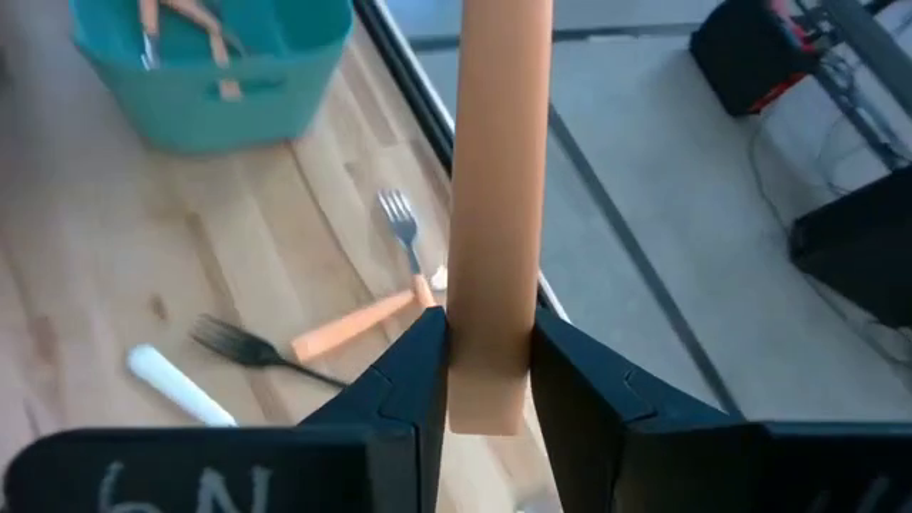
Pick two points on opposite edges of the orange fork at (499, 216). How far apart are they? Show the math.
Physical span ≈ 1.9 cm
Endpoints: (450, 213), (542, 219)
Apparent span = √((542 − 450)² + (219 − 213)²) = 92 px
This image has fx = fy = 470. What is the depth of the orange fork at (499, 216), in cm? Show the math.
Depth = focal length × physical span / apparent span = 470 × 1.9 / 92 = 9.7 cm
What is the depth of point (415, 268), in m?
0.417
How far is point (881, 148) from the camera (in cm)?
213.2
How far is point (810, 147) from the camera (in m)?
2.445
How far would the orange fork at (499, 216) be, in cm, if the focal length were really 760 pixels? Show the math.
Depth = focal length × physical span / apparent span = 760 × 1.9 / 92 = 15.7 cm
